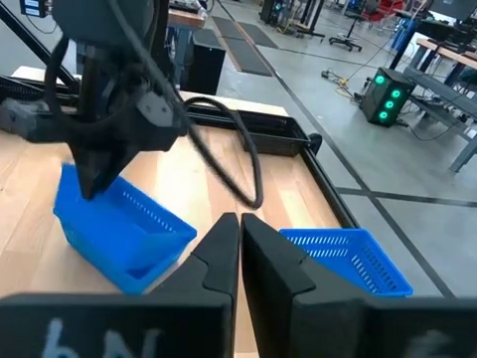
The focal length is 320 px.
grip width for the blue basket located at (123, 232) = 11.1 centimeters
max dimension of the blue basket located at (123, 232) = 16.1 centimeters
depth to the blue basket located at (123, 232) = 34.6 centimeters
